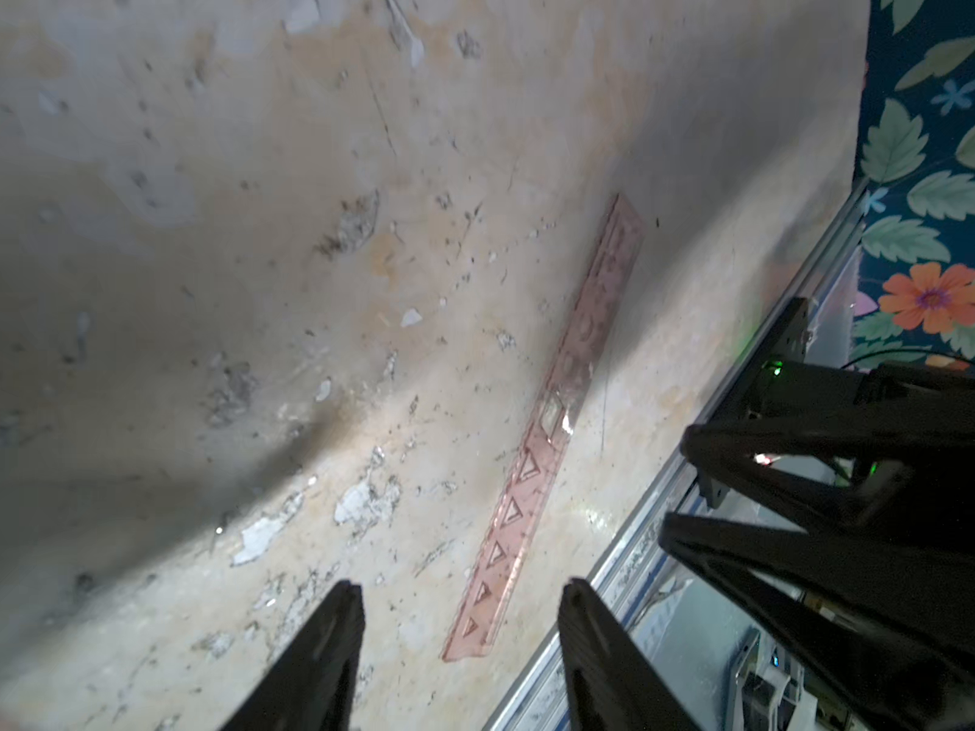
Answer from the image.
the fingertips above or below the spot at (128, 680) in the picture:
Above.
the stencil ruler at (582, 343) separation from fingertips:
12.9cm.
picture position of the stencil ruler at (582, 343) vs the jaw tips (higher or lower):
Higher.
